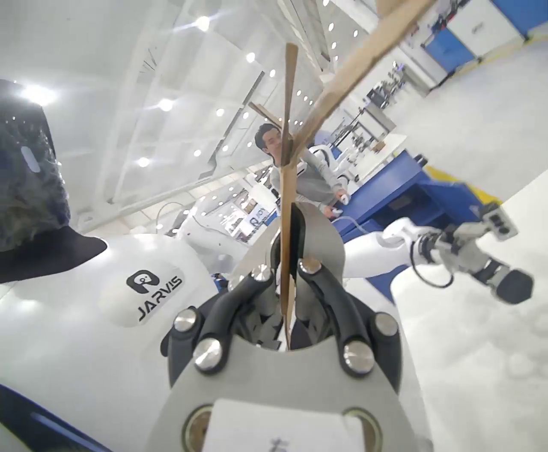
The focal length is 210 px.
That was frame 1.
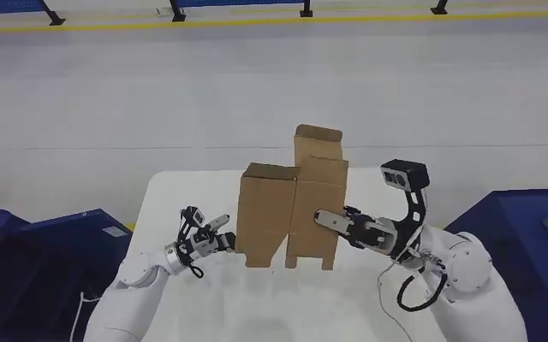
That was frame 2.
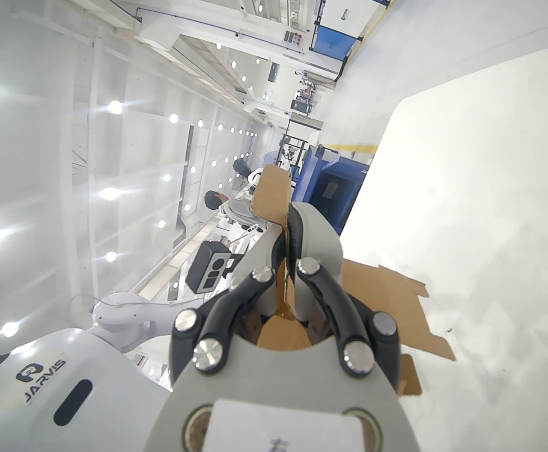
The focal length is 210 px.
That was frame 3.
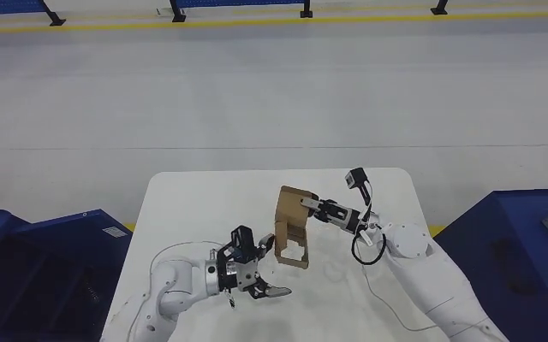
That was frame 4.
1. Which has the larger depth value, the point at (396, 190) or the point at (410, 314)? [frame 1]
the point at (396, 190)
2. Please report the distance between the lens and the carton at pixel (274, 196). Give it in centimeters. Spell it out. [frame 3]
thirteen centimetres
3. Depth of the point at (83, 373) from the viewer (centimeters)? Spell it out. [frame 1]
seventeen centimetres
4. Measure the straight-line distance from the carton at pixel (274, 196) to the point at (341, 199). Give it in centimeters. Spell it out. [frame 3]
one hundred fourteen centimetres
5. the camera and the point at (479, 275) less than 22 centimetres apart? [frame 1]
nope
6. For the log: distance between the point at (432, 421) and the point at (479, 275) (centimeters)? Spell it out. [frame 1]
thirty centimetres
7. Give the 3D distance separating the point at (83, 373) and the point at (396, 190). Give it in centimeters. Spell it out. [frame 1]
one hundred sixteen centimetres
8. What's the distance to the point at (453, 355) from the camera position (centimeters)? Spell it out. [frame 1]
forty-one centimetres
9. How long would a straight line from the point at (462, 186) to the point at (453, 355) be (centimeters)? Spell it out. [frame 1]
fifty-five centimetres
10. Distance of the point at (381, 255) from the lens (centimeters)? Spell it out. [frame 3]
forty-seven centimetres
